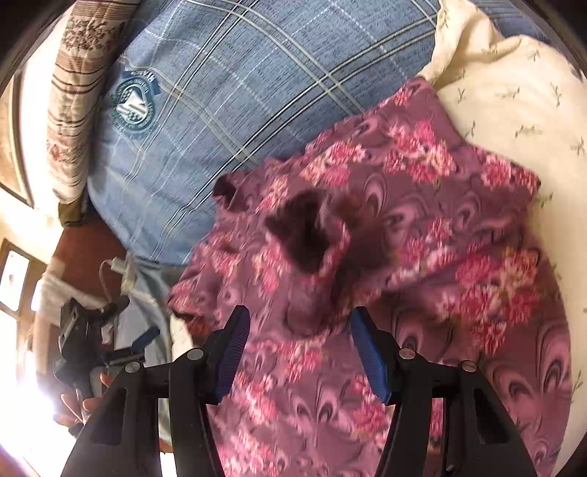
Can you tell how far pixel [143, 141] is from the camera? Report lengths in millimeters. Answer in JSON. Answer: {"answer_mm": 305}
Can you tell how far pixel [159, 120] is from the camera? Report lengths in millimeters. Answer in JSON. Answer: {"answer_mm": 271}
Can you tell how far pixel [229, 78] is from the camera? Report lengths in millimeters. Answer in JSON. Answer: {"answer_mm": 213}
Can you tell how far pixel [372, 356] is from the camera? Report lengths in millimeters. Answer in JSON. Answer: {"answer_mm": 79}
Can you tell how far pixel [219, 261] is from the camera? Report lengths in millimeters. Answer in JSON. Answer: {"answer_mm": 260}
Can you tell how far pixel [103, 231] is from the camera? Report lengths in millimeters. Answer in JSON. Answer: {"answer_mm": 610}
